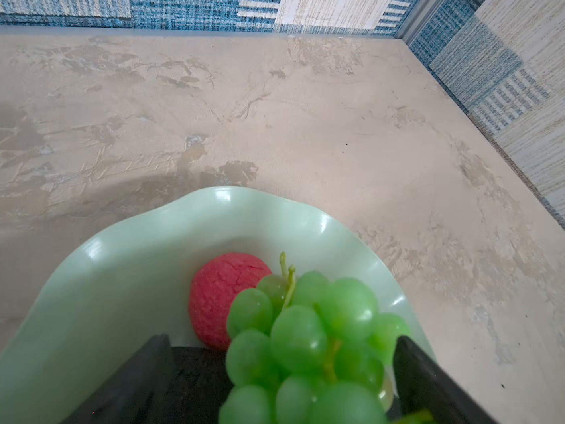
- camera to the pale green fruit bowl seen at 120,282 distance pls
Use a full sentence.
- The z-distance from the camera to the pale green fruit bowl seen at 120,282 is 14.5 cm.
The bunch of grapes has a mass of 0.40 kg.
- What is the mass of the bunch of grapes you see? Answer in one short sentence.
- The bunch of grapes has a mass of 0.40 kg.
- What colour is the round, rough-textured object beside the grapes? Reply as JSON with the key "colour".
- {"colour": "pinkish red"}
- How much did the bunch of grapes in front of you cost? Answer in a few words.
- Can't tell from the photo.
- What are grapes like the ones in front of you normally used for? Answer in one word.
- Eating
